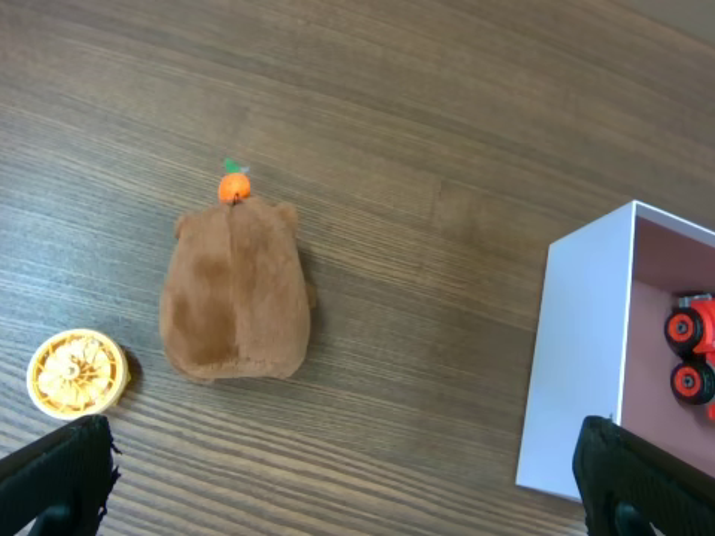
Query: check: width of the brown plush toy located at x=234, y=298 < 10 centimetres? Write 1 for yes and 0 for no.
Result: 1
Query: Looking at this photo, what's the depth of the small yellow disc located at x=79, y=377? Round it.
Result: ~27 centimetres
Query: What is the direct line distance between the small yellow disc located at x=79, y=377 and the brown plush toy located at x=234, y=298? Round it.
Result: ~11 centimetres
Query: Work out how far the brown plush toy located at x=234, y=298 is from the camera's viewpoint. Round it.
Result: ~25 centimetres
